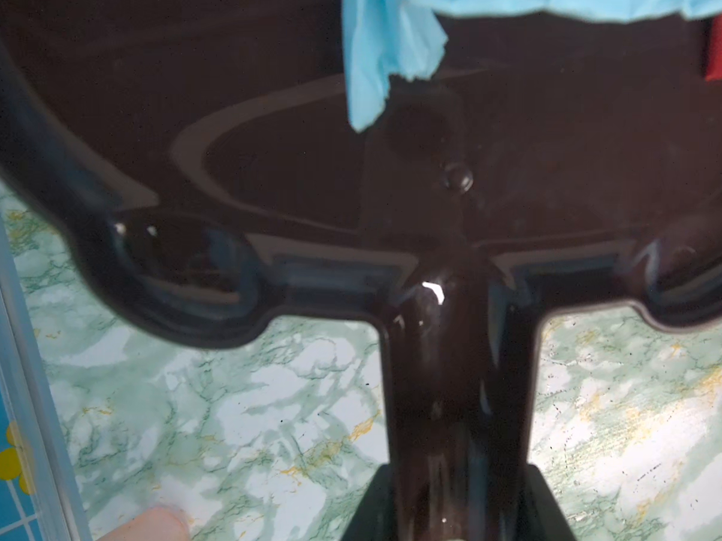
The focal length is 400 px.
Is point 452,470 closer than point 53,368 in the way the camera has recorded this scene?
Yes

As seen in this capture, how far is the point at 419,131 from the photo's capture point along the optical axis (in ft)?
0.21

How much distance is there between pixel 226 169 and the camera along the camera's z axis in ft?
0.25

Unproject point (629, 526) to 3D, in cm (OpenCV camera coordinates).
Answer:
(25.9, 23.5, 34.9)

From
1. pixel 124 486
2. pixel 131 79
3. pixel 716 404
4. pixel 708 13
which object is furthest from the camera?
pixel 124 486

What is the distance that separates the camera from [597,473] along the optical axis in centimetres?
35.4

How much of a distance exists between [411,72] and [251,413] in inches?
15.77

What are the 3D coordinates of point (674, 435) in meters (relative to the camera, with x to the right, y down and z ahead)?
(0.303, 0.153, 0.338)

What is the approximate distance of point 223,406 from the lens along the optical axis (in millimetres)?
421

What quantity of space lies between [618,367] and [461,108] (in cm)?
38.4

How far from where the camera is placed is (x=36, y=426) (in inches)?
18.37

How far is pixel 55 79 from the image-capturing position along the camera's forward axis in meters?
0.07

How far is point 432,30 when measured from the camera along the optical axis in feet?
0.19

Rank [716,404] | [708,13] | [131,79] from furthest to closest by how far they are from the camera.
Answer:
[716,404]
[131,79]
[708,13]

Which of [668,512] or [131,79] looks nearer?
[131,79]

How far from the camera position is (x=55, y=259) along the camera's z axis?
448 millimetres

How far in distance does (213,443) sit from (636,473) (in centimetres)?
40.4

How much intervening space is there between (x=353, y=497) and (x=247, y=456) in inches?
4.14

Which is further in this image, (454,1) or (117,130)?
(117,130)

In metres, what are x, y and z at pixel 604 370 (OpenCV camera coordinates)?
(0.236, 0.092, 0.350)

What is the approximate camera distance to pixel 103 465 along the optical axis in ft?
1.45

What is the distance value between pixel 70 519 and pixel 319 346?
0.894 ft

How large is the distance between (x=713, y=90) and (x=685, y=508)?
457 millimetres
